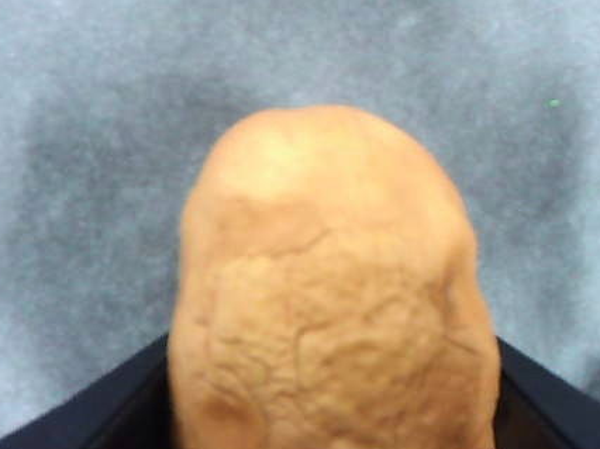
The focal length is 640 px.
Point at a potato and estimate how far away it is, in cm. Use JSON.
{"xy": [330, 339], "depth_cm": 8.4}
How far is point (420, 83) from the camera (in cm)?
15.2
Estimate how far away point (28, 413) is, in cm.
14.9
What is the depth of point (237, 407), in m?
0.087
